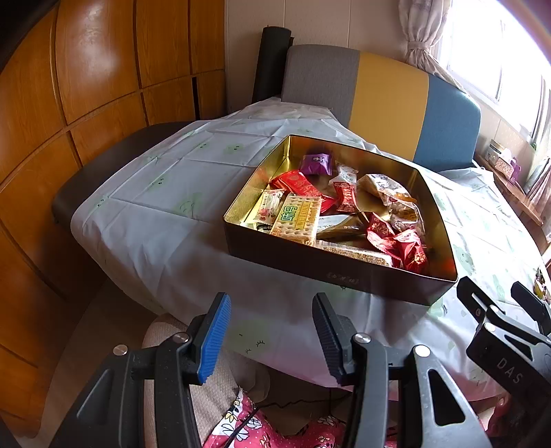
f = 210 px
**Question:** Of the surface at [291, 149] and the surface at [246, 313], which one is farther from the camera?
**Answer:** The surface at [291, 149].

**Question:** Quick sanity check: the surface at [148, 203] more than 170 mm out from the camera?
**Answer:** Yes.

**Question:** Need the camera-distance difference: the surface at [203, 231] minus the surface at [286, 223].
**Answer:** 38 mm.

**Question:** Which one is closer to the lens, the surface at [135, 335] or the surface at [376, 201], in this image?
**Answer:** The surface at [376, 201].

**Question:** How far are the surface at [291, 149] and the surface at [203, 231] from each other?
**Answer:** 247 mm.

